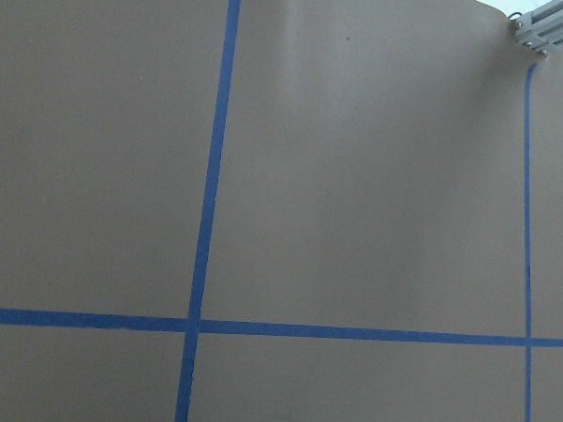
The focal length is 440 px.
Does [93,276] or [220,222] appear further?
[220,222]

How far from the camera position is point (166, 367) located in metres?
0.319

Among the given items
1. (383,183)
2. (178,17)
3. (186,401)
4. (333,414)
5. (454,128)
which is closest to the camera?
(186,401)

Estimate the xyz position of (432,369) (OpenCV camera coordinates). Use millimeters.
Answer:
(150, 158, 432)

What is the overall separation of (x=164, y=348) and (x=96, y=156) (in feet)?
0.484

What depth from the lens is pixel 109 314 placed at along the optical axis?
0.306 meters

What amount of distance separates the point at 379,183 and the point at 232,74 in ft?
0.572

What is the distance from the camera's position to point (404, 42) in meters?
0.464

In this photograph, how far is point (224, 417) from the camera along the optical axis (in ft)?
1.095

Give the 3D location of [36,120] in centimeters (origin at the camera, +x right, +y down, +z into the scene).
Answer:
(-16.8, -6.2, 29.9)

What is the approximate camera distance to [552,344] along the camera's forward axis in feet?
1.710

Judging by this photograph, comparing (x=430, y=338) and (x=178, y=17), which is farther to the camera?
(x=430, y=338)

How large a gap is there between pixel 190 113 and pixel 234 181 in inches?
2.51

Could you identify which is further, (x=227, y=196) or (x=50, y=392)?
(x=227, y=196)

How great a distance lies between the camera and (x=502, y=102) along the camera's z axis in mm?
528

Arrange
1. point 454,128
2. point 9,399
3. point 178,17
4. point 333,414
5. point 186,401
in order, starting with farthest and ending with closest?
point 454,128 > point 333,414 > point 178,17 > point 186,401 > point 9,399

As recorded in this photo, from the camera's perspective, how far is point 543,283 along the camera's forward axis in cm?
52.7

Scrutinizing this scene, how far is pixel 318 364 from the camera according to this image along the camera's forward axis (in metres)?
0.375

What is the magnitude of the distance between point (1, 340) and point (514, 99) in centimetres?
58.1

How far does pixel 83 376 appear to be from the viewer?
0.966 feet

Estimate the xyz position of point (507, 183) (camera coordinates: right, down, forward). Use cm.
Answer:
(26.9, -3.2, 51.5)

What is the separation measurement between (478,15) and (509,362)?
41.0 centimetres

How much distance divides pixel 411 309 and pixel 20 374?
0.332m
